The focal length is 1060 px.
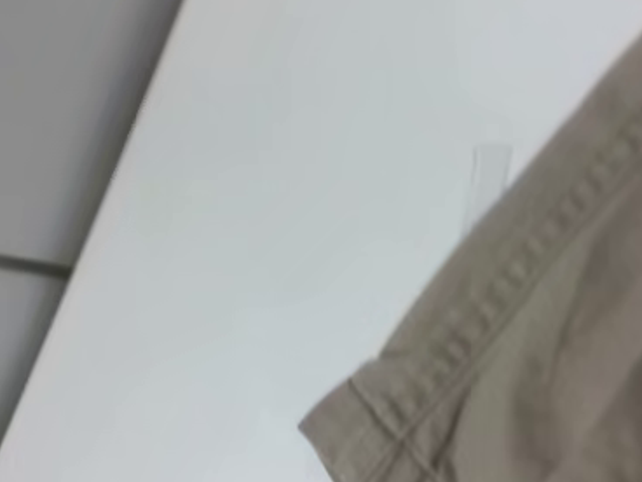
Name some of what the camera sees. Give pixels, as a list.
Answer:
- jeans [641,367]

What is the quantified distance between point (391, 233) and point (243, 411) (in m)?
0.077

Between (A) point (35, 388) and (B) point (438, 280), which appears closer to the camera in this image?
(B) point (438, 280)

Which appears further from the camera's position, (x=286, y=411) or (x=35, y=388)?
(x=35, y=388)

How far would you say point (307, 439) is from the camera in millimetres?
309

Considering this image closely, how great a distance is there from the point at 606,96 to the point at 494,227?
0.043 metres

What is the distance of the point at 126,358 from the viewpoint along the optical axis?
1.159 feet

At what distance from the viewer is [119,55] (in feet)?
1.150

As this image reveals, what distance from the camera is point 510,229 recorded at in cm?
26.9

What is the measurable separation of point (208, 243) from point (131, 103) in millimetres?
61

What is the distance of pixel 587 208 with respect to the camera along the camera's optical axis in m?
0.261

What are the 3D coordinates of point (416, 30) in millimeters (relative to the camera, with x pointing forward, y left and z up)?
(297, -27, 59)

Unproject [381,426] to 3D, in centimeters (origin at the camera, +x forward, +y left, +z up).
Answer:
(28.5, -1.6, -5.0)

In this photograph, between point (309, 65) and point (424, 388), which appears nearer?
point (424, 388)

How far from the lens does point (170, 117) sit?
1.147 feet

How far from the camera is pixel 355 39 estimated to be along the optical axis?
30.9 cm

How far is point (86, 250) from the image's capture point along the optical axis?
367 mm

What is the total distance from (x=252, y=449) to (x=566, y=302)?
113mm
